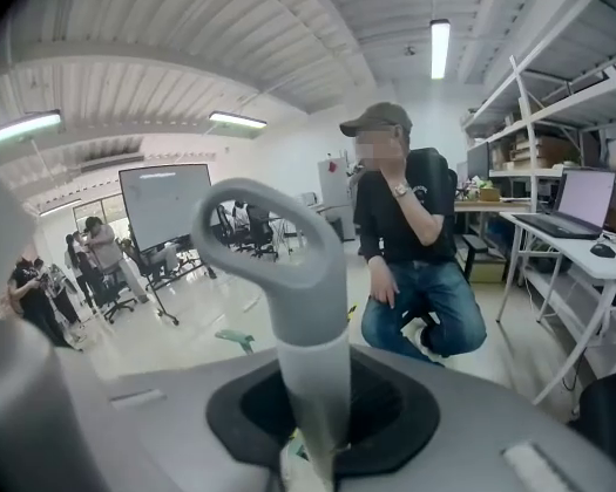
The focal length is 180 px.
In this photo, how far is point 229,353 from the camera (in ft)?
3.833

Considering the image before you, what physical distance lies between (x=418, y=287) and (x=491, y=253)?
4.261 feet

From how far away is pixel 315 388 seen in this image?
0.197ft

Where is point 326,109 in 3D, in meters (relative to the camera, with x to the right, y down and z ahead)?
(0.322, -2.823, 3.171)

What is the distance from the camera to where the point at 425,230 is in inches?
21.77

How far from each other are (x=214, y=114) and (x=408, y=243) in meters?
3.266

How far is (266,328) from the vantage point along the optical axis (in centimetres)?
138.7

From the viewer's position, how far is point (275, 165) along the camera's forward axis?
13.739 feet

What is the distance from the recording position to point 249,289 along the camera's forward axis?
215.9 centimetres

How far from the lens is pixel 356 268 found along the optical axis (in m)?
2.121

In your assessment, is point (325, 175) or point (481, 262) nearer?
point (481, 262)

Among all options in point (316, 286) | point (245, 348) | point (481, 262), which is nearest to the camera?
point (316, 286)

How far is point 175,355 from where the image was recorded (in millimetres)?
1197

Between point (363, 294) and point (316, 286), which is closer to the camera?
point (316, 286)

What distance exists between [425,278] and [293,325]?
2.537 ft

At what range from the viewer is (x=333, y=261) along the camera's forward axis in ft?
0.211

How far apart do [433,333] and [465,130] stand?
3.367 meters

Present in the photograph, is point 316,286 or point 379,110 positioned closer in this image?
point 316,286

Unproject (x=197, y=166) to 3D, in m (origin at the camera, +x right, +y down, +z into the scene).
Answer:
(-1.547, -1.110, 2.213)

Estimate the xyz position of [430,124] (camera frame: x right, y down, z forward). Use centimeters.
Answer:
(199.7, -211.9, 228.8)

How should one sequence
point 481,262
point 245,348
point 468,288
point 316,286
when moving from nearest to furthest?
point 316,286
point 245,348
point 468,288
point 481,262

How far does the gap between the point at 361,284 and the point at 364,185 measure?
3.999 feet

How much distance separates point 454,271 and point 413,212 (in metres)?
0.326
